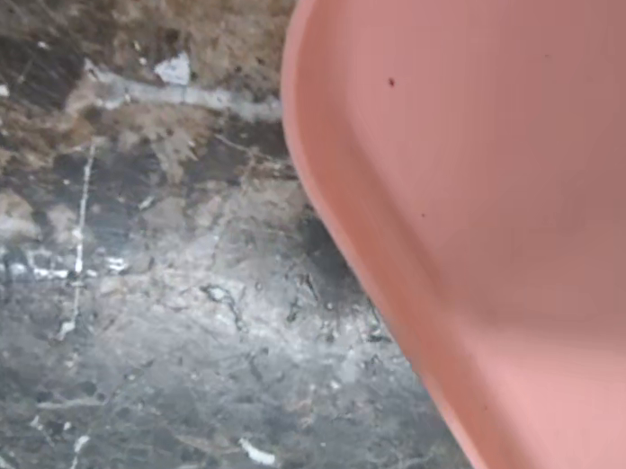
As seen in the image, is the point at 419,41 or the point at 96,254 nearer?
the point at 419,41

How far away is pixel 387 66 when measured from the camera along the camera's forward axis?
0.115 metres

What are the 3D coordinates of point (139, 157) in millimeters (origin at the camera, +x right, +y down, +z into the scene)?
(-34, -15, 129)

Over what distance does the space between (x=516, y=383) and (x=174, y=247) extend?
0.080 m

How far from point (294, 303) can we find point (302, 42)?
5.2cm

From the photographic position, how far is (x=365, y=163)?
120mm

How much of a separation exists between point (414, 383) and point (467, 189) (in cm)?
4.4

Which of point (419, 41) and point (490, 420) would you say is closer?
point (419, 41)

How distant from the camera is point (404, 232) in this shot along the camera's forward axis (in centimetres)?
12.3

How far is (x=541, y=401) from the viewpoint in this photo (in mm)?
130

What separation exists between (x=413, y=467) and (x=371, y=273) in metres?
0.052

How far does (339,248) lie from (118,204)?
0.049 metres

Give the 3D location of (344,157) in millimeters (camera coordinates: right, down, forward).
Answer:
(7, -14, 120)

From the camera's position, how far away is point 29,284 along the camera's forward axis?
0.143 metres

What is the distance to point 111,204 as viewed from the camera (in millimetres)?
134

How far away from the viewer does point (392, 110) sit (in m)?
0.117

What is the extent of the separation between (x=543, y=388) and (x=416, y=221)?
1.82 inches

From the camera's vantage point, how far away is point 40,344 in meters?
0.147

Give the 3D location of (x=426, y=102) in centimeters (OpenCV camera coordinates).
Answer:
(2.3, -2.4, 11.5)

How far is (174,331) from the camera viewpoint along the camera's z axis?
0.141 m
